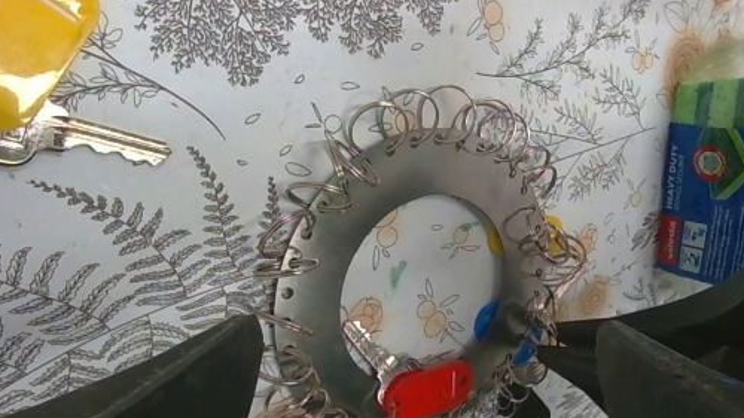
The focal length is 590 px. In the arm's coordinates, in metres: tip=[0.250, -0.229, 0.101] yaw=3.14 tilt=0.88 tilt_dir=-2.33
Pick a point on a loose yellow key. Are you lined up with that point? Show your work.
Loose yellow key: pixel (23, 33)
Spot straight below the gripper: (283, 265)
Offset right in the picture ~ -0.067 m
Offset up in the picture ~ 0.074 m
Picture right, in the arm's axes = (cos(yaw), sin(yaw)) = (cos(3.14), sin(3.14)) = (-1.000, 0.002)
Picture up, in the arm's axes = (-sin(yaw), cos(yaw)) = (-0.002, -1.000)
Move = offset right * picture right + offset up * picture up = -0.067 * (-1.000, 0.002) + 0.074 * (-0.002, -1.000) = (0.067, -0.074) m
New position = tip + move = (0.250, -0.229) + (0.067, -0.074) = (0.317, -0.303) m
Distance to move = sqrt(0.067**2 + (-0.074)**2) = 0.100 m
Lined up (within 0.02 m)? 0.100 >= 0.02, so no
